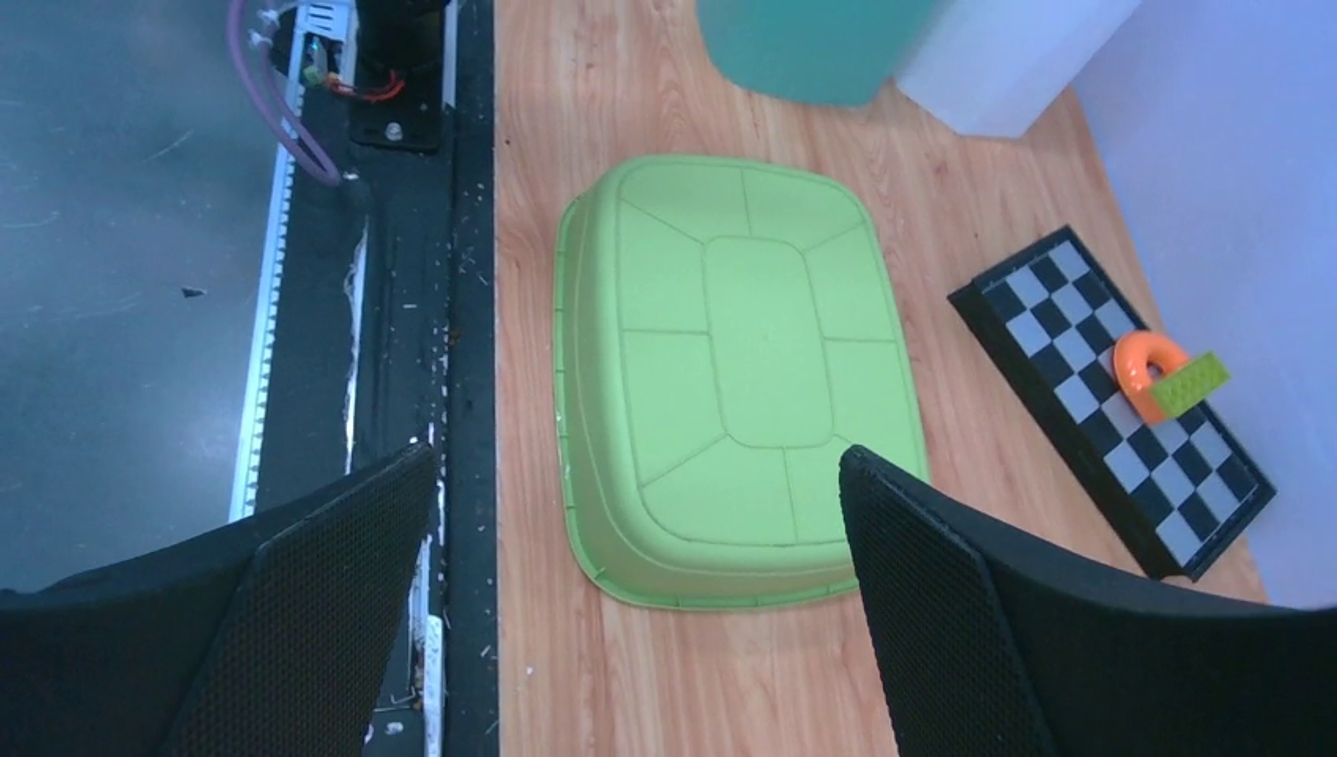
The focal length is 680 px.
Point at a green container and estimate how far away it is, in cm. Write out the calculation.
Location: (804, 51)
Edge pixels: (708, 52), (905, 52)
Apparent size = 905 − 708 = 197 px
Actual size ≈ 19.4 cm
Distance from the camera = focal length × actual size ÷ apparent size = 680 × 19.4 ÷ 197 = 67.0 cm
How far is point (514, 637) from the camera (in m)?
0.443
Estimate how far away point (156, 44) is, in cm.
52.0
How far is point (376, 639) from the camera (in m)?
0.120
